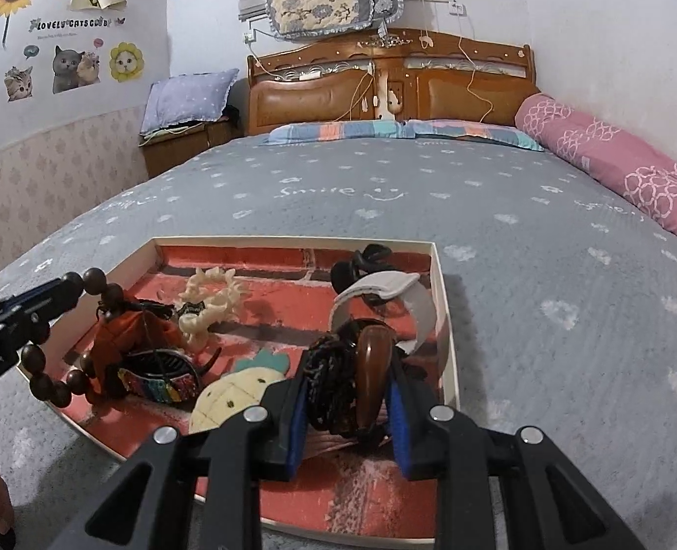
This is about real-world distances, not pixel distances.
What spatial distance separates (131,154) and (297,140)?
1.239 meters

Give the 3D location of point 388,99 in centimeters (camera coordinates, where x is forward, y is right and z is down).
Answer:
(148.4, 27.5, -98.5)

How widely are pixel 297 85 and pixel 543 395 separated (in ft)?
6.260

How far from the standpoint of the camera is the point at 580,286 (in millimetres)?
238

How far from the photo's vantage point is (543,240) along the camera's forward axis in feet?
1.073

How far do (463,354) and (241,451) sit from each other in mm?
173

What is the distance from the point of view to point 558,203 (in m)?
0.451

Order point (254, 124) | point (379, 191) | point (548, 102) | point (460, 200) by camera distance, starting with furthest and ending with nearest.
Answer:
point (254, 124)
point (548, 102)
point (379, 191)
point (460, 200)

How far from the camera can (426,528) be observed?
9.9 cm

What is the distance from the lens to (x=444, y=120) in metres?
1.322

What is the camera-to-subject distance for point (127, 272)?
0.289 meters

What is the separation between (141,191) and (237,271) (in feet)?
2.396

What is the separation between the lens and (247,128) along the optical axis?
1.743 meters

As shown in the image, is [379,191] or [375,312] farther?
[379,191]

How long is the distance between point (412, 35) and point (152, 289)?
6.174 feet

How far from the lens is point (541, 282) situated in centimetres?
25.2

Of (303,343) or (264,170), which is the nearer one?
(303,343)

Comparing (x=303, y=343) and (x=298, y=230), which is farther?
(x=298, y=230)

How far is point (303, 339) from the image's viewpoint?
0.218 m

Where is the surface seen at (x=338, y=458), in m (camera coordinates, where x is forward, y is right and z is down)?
(0.138, -0.001, 0.095)

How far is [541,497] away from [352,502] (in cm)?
10.6

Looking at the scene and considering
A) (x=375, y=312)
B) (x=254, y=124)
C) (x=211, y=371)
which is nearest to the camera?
(x=211, y=371)

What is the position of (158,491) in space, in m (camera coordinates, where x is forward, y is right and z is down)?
(0.043, -0.038, 0.045)
